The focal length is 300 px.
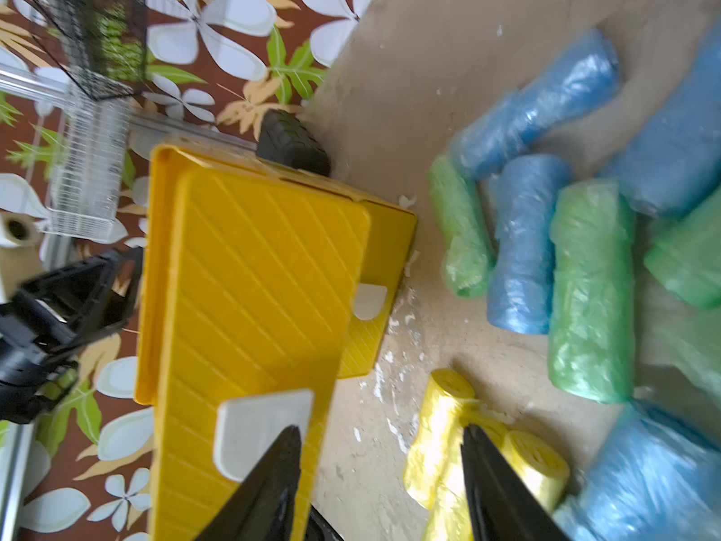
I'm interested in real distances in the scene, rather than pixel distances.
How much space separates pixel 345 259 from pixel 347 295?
0.054 ft

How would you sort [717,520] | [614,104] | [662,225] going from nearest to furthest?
1. [717,520]
2. [662,225]
3. [614,104]

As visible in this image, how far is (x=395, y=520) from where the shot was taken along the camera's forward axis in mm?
312

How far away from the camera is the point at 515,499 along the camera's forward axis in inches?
2.51

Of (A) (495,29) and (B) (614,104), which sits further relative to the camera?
(A) (495,29)

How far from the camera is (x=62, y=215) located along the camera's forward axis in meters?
0.608

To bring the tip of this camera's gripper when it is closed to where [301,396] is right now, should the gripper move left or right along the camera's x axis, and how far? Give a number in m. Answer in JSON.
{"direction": "left", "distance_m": 0.031}

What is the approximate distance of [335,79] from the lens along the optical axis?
54.5 cm

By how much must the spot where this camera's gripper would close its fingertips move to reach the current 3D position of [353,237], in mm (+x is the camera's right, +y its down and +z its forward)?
(-9, -64, 36)

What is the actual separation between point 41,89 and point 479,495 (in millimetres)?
993

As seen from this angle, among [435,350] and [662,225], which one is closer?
[662,225]

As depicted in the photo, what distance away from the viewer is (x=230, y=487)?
13.2 cm

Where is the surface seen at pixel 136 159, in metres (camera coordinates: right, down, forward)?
(-0.526, -0.245, 0.753)

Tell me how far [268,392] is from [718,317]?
0.595ft

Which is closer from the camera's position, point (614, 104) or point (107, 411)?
point (614, 104)

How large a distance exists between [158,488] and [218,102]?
79.0 centimetres

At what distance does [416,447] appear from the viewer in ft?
0.840

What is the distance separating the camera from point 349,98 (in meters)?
0.484

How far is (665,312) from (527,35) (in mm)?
207

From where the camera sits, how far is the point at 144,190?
29.56 inches

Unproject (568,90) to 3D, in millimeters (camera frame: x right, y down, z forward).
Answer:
(120, -97, 166)

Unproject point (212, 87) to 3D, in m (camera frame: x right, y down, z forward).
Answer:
(-0.319, -0.370, 0.681)

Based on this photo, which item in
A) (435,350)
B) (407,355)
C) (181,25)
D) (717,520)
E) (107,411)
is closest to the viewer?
(717,520)

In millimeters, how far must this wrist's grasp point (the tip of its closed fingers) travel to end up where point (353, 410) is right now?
326

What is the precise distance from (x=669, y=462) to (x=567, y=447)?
0.071 meters

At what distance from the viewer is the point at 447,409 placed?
0.228 meters

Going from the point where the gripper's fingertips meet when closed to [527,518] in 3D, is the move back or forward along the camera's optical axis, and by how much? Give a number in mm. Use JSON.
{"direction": "back", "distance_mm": 36}
